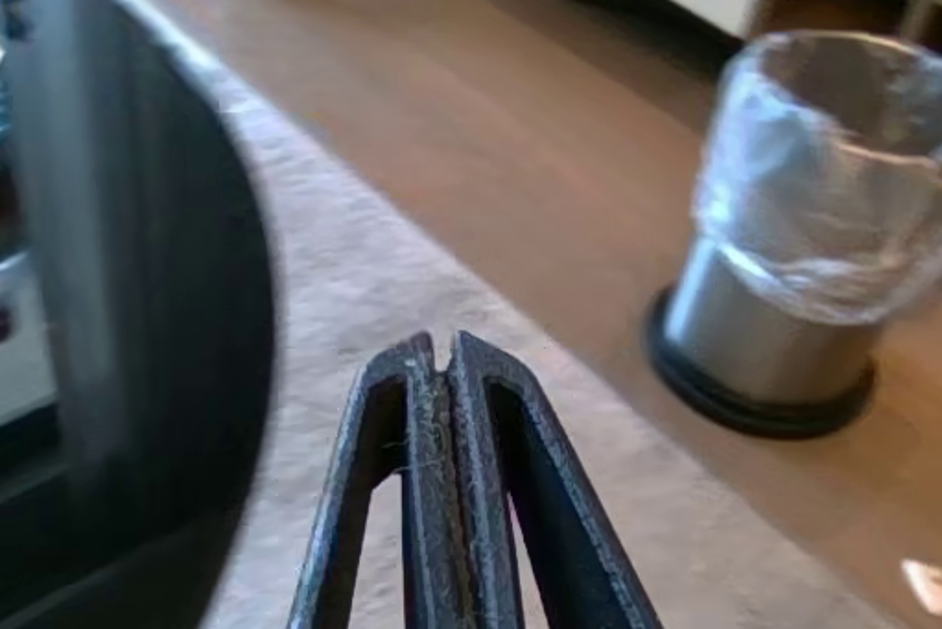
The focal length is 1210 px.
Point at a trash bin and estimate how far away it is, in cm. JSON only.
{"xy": [882, 216], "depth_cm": 93.4}
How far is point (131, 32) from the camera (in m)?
0.696
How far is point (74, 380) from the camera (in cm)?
50.8
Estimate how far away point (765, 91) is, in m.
0.950
